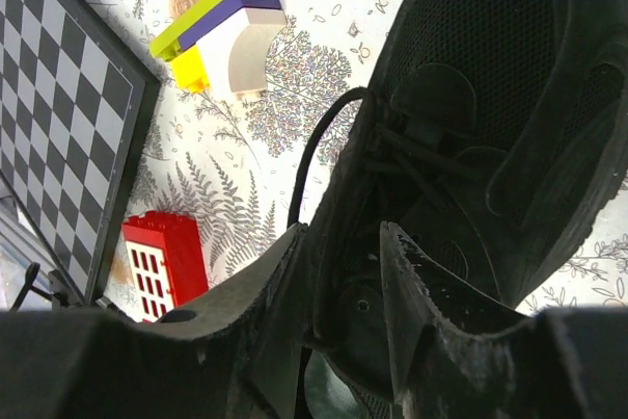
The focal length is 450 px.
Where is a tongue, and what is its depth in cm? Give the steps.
Location: (435, 101)
Edge pixels: (405, 115), (474, 91)
Size in the image = sqrt((474 - 405)^2 + (115 - 91)^2) = 73 px
True size ≈ 2.4 cm
Distance from the camera = focal length * true size / size in the image = 450 * 2.4 / 73 = 14.8 cm
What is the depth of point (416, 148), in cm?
15.3
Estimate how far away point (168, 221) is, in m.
0.366
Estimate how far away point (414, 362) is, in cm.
7.6
